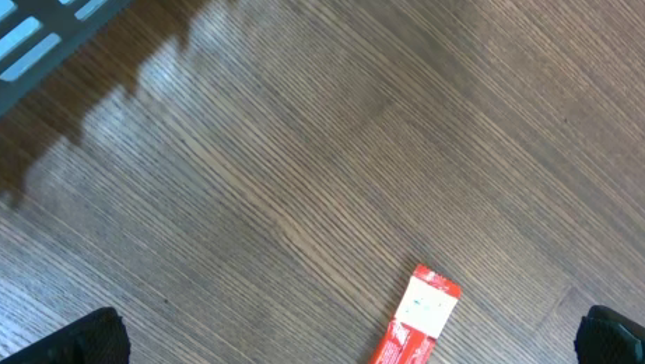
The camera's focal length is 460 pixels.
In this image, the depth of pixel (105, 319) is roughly 9.2cm.
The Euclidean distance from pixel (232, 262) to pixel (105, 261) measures 6.2cm.
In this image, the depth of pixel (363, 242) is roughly 25.5cm.
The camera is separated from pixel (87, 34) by 22.5cm.
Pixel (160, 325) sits 24.0cm from the camera.
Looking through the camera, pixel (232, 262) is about 24.5cm away.
